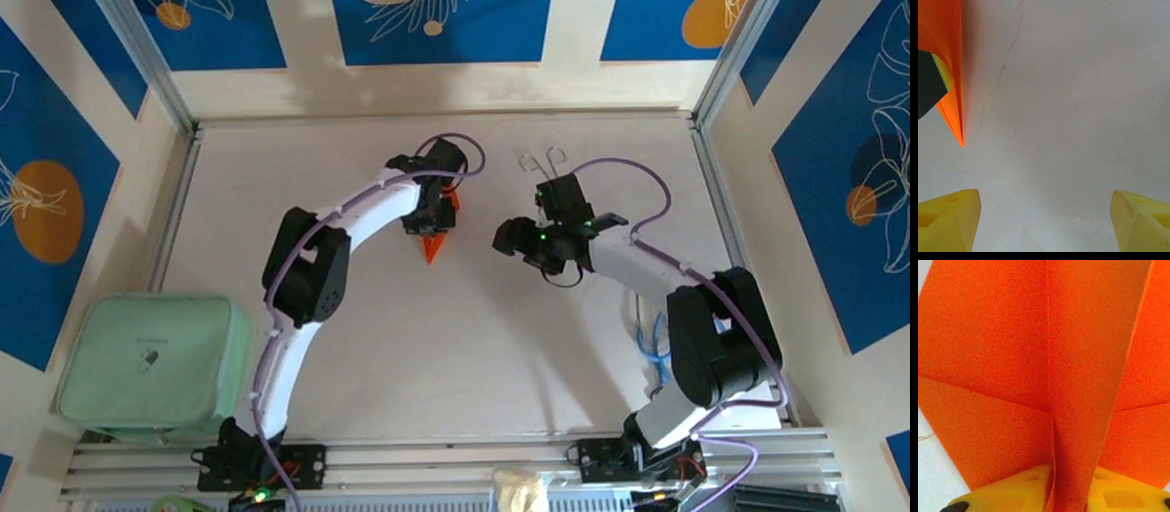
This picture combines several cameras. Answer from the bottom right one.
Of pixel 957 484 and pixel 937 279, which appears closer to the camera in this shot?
pixel 937 279

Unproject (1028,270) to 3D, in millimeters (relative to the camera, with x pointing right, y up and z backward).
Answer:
(-6, 44, -89)

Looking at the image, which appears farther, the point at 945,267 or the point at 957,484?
the point at 957,484

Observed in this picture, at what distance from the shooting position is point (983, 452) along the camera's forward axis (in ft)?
0.298

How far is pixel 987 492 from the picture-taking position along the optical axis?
70 millimetres

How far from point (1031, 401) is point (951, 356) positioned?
3.4cm

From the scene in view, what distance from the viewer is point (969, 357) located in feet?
0.293

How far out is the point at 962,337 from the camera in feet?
0.290

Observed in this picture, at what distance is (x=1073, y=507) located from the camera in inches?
2.91

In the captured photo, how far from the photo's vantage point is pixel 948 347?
8.8 centimetres

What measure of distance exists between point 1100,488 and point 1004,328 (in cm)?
6.5

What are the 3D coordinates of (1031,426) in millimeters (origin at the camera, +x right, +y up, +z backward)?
(-5, -16, -92)

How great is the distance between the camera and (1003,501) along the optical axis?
6.7 cm

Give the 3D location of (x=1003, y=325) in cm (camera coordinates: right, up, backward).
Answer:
(-1.5, 2.3, -9.0)

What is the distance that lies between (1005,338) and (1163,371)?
0.218 feet

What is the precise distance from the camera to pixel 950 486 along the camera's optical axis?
10.6cm

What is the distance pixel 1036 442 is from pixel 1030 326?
1.78 inches

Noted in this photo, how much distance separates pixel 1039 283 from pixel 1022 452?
0.215 feet

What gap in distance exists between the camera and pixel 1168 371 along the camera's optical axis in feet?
0.315
